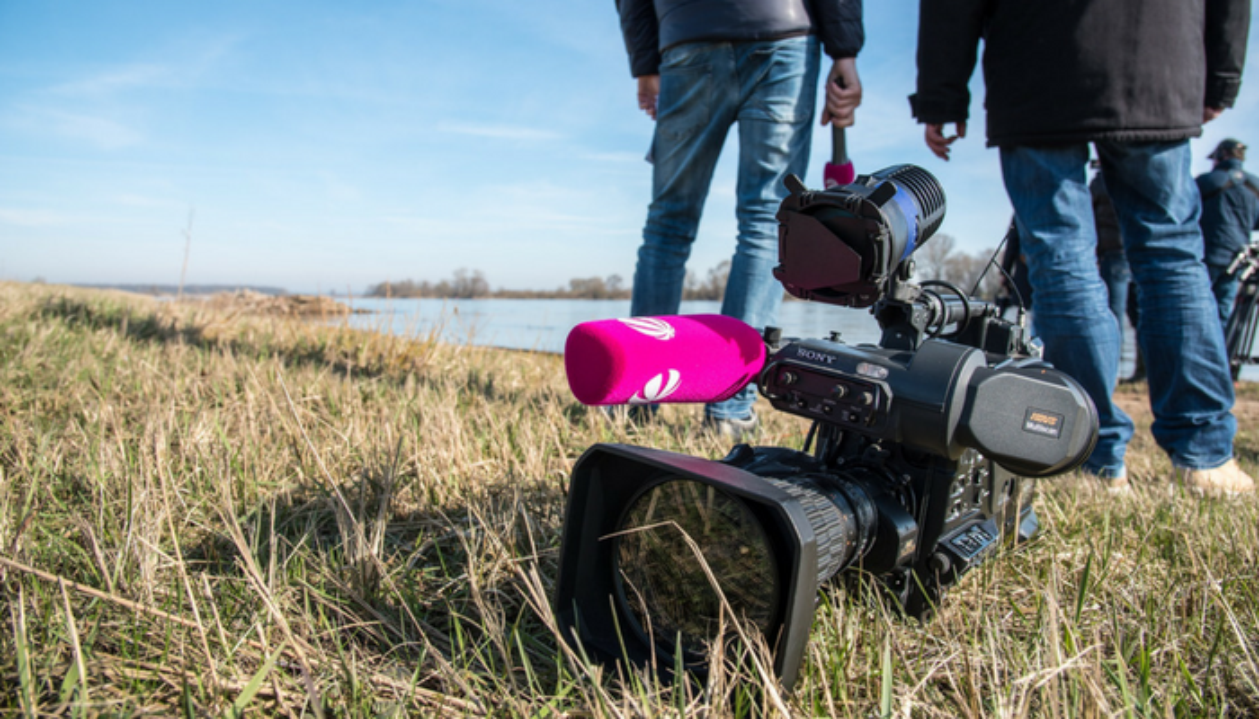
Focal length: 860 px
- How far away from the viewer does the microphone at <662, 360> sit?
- Around 57.9 cm.
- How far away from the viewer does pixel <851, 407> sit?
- Around 60.9 cm.
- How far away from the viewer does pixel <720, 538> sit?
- Around 61.5 cm.
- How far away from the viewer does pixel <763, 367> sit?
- Around 64.7 cm.
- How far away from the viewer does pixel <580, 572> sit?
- Around 67.0 cm.
